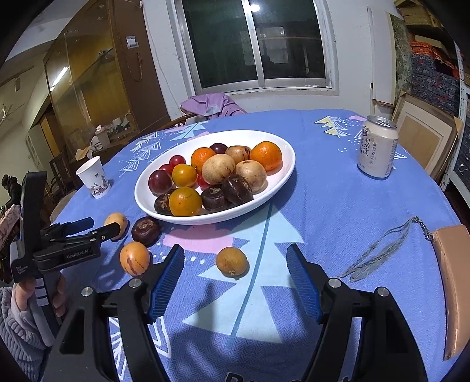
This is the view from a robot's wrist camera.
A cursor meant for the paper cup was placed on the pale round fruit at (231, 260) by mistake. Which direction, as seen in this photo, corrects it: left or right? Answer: left
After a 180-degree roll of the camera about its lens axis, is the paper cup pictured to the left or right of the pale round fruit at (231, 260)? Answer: right
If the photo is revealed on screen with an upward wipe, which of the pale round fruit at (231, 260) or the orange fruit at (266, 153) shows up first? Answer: the pale round fruit
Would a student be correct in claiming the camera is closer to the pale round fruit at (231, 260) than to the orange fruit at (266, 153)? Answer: yes
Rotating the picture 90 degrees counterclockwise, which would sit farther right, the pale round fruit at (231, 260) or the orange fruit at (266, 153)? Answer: the pale round fruit
